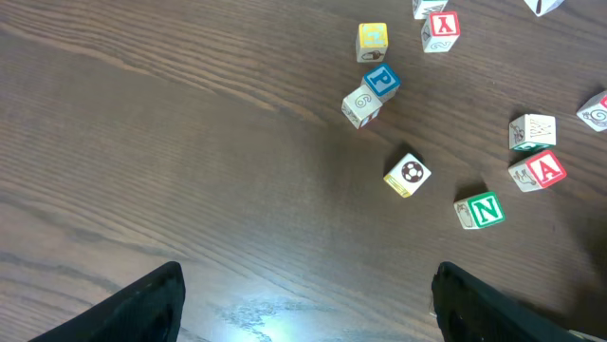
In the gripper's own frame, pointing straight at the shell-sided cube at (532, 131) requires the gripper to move down.
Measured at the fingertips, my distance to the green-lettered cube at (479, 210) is 257 millimeters.
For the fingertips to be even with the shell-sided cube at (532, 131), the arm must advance 221 millimeters.
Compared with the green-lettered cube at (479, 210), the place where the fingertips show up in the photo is lower.
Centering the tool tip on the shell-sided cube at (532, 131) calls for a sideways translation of 227 millimeters right.
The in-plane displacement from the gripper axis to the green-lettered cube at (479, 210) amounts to 166 millimeters right and 89 millimeters down.
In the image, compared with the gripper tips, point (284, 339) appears lower.
